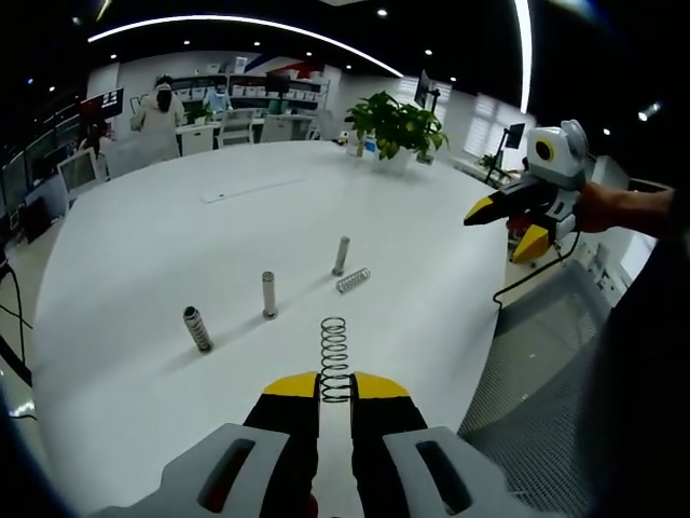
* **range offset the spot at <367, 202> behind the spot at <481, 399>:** 33.6 centimetres
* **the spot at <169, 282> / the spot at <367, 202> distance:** 46.1 centimetres
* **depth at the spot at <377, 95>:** 71.4 centimetres
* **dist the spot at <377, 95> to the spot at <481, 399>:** 100.0 centimetres
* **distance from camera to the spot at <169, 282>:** 24.3 centimetres
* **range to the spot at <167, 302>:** 21.9 centimetres
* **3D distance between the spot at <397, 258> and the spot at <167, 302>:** 34.9 centimetres
